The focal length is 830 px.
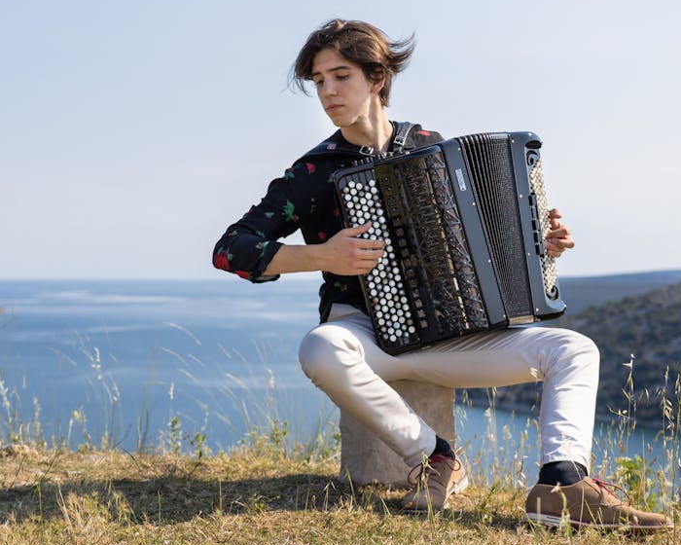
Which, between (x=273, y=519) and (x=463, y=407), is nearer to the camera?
(x=273, y=519)

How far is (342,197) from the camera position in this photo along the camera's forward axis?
10.9ft

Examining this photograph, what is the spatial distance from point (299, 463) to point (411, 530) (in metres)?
1.51

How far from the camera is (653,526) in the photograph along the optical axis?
2984mm

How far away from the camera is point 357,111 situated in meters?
3.79

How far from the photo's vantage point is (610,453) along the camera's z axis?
396 centimetres

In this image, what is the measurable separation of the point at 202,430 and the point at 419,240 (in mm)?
1924

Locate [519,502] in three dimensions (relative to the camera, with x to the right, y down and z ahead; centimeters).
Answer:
(76, 98, 356)

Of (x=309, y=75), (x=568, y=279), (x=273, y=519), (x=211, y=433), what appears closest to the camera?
(x=273, y=519)

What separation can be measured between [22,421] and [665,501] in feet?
12.1

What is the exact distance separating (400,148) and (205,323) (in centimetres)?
7459

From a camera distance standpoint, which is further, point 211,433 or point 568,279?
point 568,279

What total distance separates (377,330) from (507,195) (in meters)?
0.80

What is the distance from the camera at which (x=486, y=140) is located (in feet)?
11.5

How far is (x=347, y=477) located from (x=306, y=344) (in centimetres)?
83

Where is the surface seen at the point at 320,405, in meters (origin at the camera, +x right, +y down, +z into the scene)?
(-0.12, 0.80, 5.06)

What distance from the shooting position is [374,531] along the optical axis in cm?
304

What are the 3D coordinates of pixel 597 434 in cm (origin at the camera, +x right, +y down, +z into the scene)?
(125, 79, 408)

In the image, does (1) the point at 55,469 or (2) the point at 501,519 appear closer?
(2) the point at 501,519

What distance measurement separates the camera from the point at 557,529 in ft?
9.97

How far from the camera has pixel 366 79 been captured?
387cm

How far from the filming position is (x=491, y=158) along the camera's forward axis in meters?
3.53

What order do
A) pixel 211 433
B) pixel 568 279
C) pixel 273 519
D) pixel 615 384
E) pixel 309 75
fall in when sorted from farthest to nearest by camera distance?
pixel 568 279, pixel 615 384, pixel 211 433, pixel 309 75, pixel 273 519
